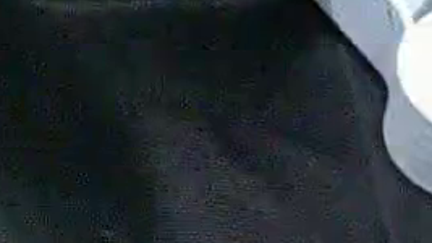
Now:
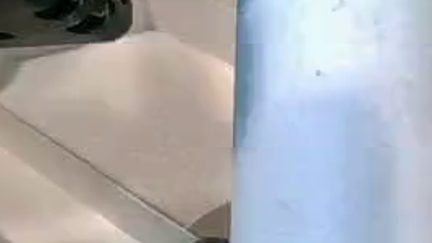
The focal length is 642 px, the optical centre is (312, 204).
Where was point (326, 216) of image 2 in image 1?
out of view
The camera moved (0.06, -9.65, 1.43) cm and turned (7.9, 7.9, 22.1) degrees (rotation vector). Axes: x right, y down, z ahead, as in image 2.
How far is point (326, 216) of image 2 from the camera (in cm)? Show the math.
Same point in image 1: out of view, so can't triangulate
Depth by eye ≈ 7.8 cm
